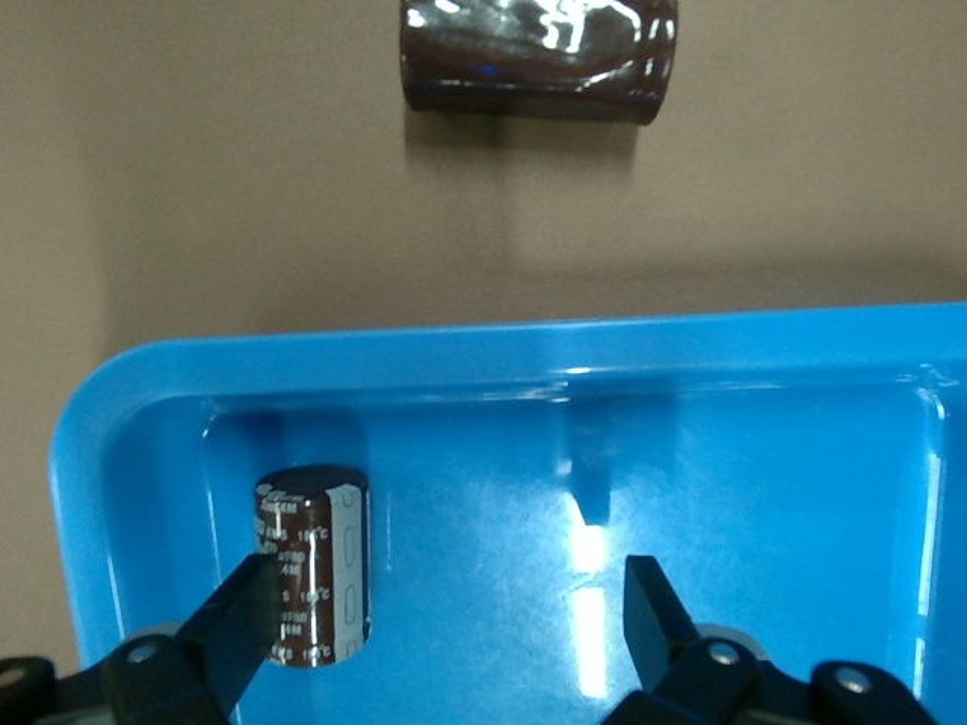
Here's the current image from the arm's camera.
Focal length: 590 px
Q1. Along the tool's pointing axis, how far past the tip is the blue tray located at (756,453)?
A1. 0.9 centimeters

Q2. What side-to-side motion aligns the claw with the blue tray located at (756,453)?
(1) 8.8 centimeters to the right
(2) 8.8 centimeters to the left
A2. 1

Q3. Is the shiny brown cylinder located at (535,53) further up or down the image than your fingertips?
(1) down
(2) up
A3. 2

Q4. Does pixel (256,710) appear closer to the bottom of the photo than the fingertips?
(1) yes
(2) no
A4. 1

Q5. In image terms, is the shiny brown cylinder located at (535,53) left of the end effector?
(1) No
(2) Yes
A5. 1

